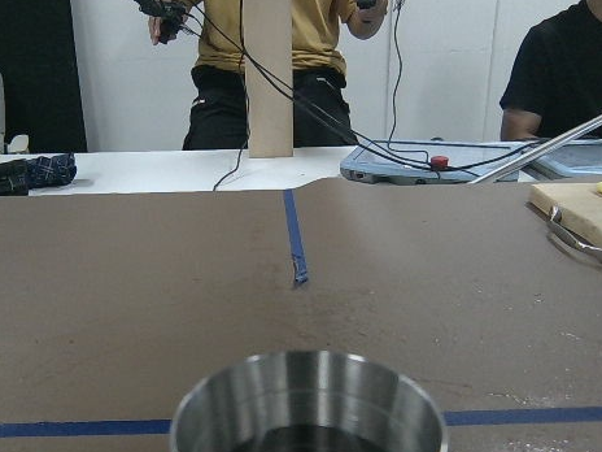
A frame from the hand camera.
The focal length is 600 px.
Input: What's the depth to the round stainless-steel cup at x=310, y=451? Tell me briefly.
Output: It's roughly 0.122m from the lens.
Input: What's the depth to point x=439, y=257? Tell me briefly.
Output: It's roughly 0.479m from the lens.
Input: What's the depth to point x=463, y=398? Tell me briefly.
Output: It's roughly 0.306m from the lens.
Input: What's the depth to point x=449, y=203? Tell me briefly.
Output: It's roughly 0.609m from the lens.
